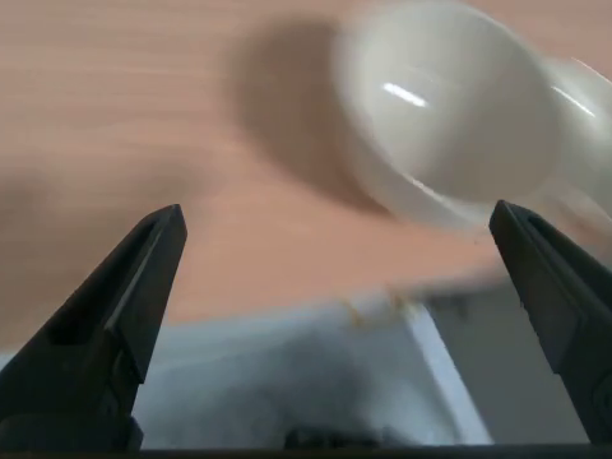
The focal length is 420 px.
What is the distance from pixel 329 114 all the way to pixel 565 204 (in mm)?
193

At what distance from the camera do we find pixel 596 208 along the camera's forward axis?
0.32 meters

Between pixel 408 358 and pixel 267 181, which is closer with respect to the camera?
pixel 267 181

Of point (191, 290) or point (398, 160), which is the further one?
point (398, 160)

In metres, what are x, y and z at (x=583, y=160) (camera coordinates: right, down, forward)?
(0.232, -0.058, 0.342)

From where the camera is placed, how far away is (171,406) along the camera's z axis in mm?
863

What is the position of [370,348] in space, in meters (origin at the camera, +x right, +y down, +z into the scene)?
(0.159, 0.294, 1.020)

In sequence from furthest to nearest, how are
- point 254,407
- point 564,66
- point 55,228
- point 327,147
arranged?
point 254,407 → point 564,66 → point 327,147 → point 55,228

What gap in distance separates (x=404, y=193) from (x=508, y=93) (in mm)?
125

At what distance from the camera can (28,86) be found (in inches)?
8.41

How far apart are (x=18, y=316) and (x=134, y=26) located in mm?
180

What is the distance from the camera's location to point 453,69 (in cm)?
26.4

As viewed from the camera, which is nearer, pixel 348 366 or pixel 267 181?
pixel 267 181

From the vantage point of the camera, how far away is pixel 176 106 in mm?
237

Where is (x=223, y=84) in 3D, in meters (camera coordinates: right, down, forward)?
(-0.050, -0.089, 0.254)

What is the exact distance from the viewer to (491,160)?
268 millimetres

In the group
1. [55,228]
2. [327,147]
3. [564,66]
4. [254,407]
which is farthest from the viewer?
[254,407]

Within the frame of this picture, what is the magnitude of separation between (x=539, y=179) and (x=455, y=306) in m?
0.70

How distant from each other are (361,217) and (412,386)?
2.986ft

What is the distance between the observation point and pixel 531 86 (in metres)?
0.26

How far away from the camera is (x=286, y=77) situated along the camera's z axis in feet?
0.89

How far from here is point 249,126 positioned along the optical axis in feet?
0.81

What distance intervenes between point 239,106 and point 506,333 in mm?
722
